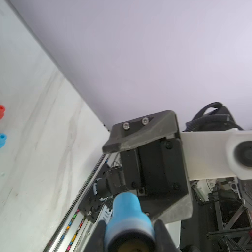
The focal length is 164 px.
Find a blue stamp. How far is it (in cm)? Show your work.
Location: (127, 214)
Opposite edges: (104, 232), (154, 232)
Size in the image = 154 - 104 = 50 px
Physical size ≈ 2.6 cm
Distance from the camera = focal length * physical size / size in the image = 164 * 2.6 / 50 = 8.5 cm
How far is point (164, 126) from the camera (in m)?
0.15
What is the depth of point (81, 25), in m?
0.61
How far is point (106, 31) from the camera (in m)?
0.60
